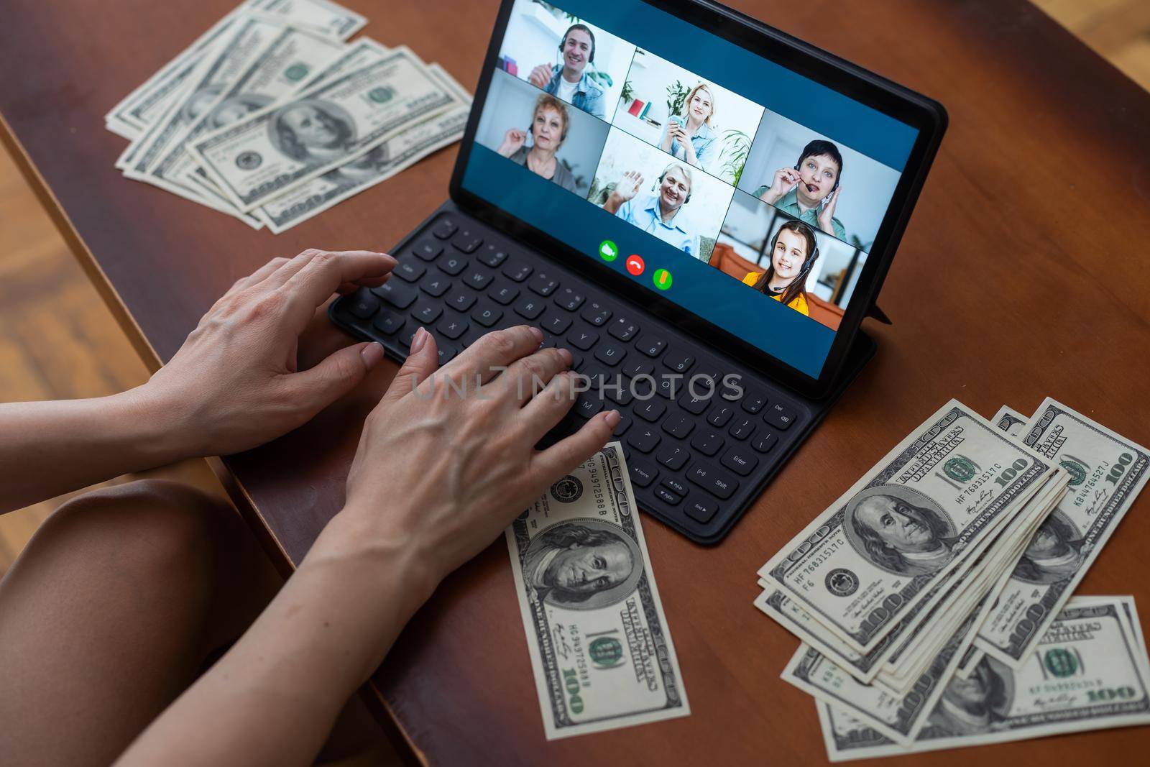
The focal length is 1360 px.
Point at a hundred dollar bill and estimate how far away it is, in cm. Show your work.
Location: (906, 525)
Endpoints: (803, 607), (1012, 439)
Size in pixels = √((1012 − 803)² + (607 − 439)²) = 268 px
True size ≈ 14.8 cm
Depth = focal length × true size / size in pixels = 1360 × 14.8 / 268 = 75.1 cm
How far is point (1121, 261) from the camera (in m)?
0.860
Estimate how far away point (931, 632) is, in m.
0.710
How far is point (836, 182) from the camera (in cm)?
74.5
